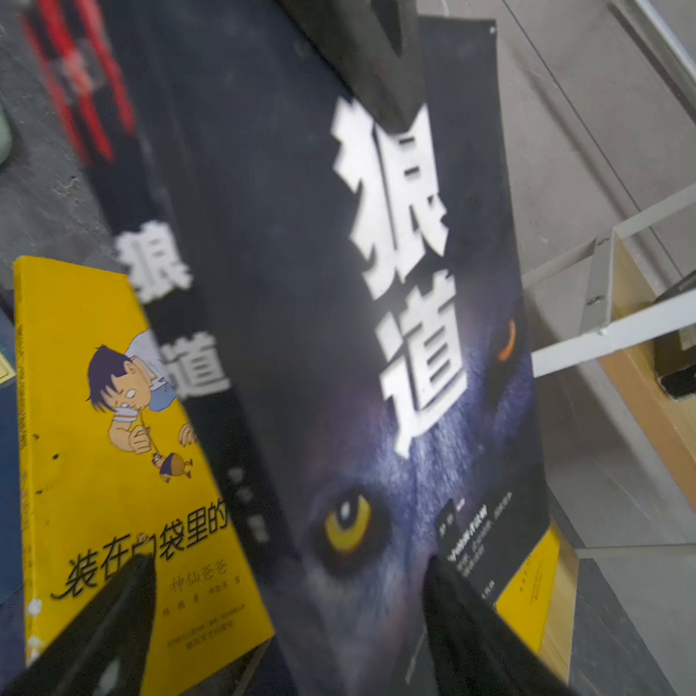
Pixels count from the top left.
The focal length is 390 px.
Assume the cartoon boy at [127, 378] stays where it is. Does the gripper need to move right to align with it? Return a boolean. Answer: false
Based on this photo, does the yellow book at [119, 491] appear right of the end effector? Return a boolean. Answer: false
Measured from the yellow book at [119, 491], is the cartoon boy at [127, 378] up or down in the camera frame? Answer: up
